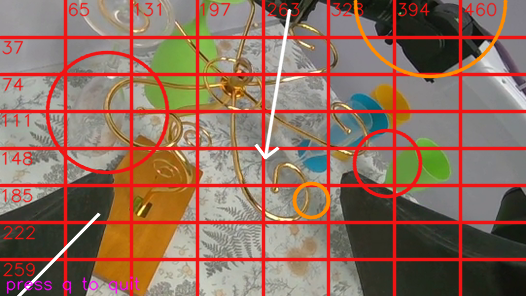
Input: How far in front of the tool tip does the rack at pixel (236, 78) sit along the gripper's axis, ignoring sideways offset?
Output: 0.150 meters
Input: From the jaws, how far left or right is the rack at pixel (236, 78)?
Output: 0.007 meters right
